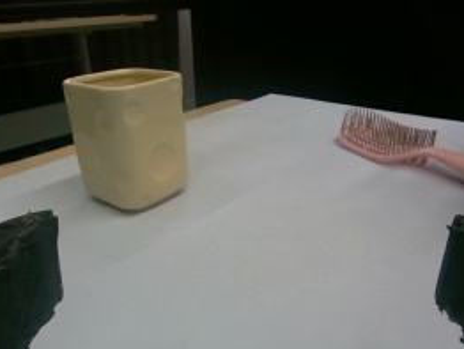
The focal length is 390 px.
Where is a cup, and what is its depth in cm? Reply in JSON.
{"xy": [128, 123], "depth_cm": 30.0}
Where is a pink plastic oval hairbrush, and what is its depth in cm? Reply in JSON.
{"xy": [388, 142], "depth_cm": 45.5}
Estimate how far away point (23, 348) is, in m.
0.076
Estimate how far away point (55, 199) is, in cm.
37.6
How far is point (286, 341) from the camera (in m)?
0.212
